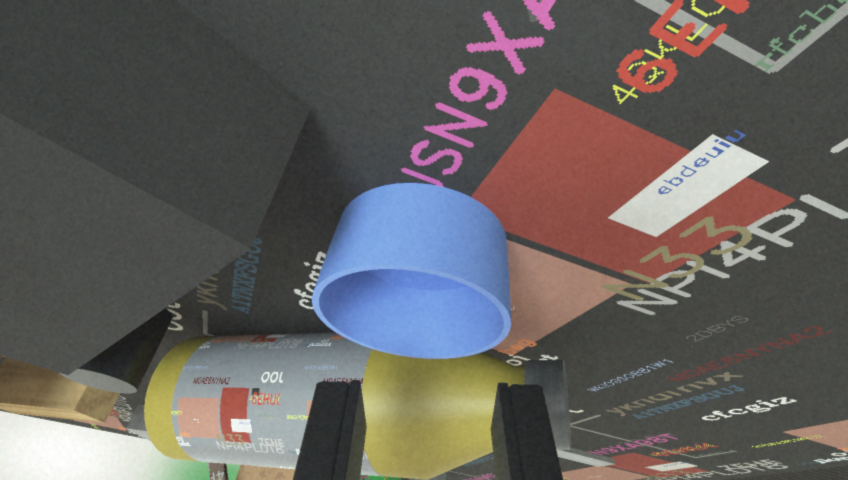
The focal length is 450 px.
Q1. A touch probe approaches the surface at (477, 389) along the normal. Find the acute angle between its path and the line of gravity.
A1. about 86°

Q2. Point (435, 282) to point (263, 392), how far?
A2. about 8.1 cm

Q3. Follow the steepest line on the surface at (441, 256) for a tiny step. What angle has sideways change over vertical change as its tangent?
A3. about 2°

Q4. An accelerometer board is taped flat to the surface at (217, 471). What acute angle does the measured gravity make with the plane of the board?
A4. about 0°

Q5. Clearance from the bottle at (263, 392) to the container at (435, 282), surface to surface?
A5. about 1.4 cm

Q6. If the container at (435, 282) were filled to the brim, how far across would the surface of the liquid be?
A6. about 5.0 cm

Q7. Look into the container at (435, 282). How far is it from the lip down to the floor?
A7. about 2.3 cm

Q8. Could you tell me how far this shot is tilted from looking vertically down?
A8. about 54°

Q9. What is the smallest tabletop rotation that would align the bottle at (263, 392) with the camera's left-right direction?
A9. about 18°

